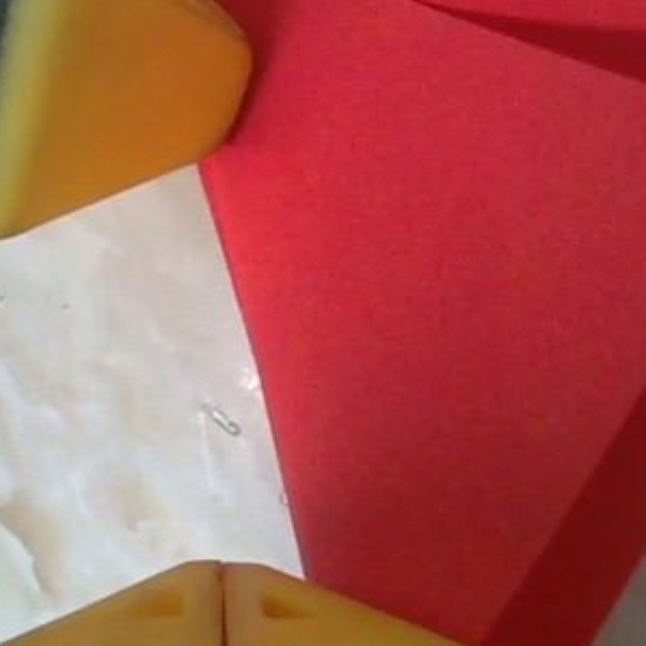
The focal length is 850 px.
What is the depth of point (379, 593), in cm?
10.6
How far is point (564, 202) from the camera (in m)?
0.090
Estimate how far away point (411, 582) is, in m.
0.103
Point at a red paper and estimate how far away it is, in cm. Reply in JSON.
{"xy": [476, 225], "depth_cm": 9.6}
